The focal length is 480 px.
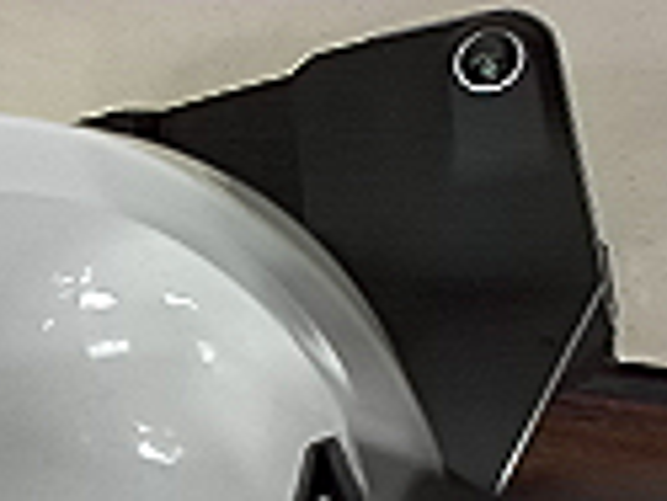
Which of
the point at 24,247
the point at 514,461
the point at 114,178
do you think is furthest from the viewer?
the point at 514,461

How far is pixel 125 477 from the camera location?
16.1 cm

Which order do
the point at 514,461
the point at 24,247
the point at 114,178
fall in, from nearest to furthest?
1. the point at 114,178
2. the point at 24,247
3. the point at 514,461

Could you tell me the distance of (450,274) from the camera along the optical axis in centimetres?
39.4

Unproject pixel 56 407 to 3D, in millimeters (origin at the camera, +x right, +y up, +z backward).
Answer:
(-96, -55, -159)

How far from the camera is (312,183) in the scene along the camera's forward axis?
437 millimetres

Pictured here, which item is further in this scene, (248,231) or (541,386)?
(541,386)

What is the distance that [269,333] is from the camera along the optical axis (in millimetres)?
150

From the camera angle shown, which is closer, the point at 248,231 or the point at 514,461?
the point at 248,231

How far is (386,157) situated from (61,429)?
1.082ft

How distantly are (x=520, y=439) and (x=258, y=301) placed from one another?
295 mm

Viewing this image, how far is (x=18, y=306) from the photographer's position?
15.6 centimetres

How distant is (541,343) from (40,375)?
326 mm

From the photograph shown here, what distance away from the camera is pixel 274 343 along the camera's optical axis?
150mm

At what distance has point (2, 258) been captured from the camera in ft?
0.48

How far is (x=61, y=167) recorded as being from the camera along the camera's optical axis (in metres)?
0.12

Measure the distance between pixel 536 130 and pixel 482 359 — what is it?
0.18 metres

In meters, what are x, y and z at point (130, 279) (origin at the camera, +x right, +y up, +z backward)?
(-0.067, -0.010, -0.154)

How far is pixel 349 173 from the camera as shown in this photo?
1.408 feet

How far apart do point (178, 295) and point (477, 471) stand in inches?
11.42

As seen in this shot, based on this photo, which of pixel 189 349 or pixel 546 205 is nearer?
pixel 189 349

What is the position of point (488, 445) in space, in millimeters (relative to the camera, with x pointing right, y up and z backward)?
(111, -141, -358)

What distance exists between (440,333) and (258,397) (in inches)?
9.97
